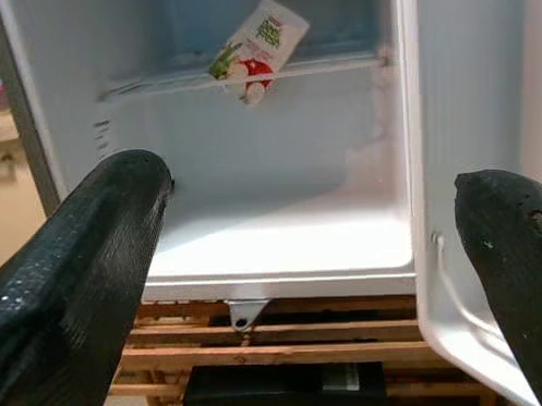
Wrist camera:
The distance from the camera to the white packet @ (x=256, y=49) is 536 millimetres.
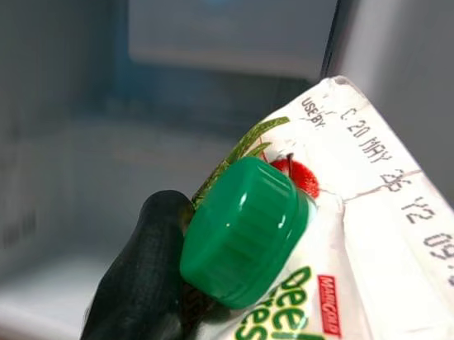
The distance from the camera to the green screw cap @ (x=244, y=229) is 60 millimetres.
